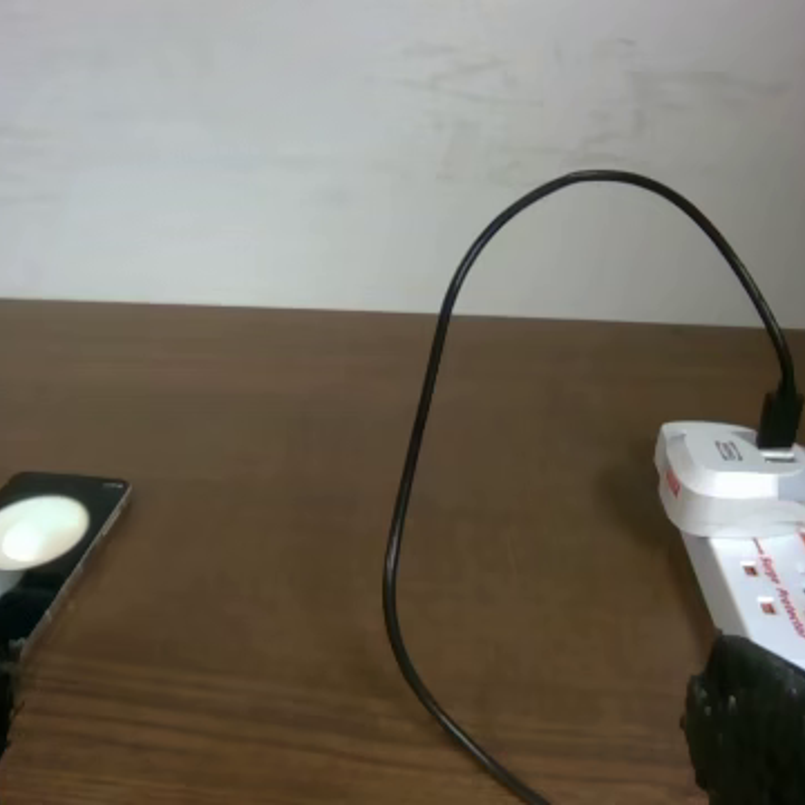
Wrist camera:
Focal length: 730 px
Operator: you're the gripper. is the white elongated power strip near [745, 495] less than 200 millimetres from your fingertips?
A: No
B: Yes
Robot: A
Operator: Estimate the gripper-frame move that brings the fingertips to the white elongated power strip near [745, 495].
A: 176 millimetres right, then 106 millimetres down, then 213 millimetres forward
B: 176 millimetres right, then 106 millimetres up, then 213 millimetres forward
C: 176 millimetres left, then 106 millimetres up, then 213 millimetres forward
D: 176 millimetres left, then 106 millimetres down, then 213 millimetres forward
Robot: A
